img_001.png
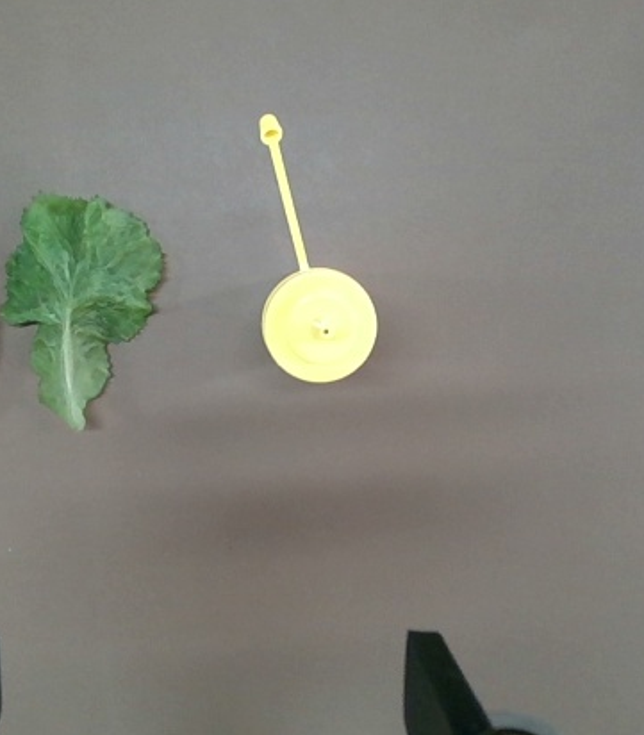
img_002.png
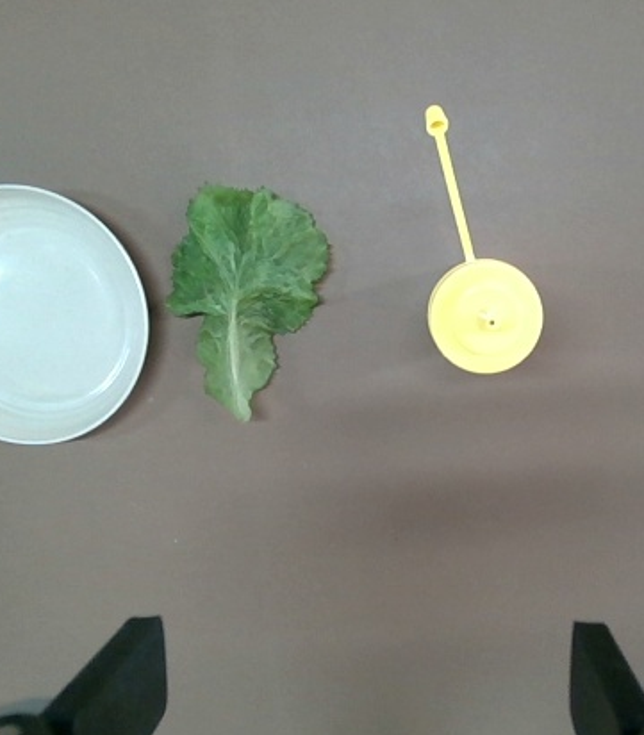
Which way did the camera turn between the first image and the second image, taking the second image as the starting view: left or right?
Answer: right
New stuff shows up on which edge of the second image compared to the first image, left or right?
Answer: left
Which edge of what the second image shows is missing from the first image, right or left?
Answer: left
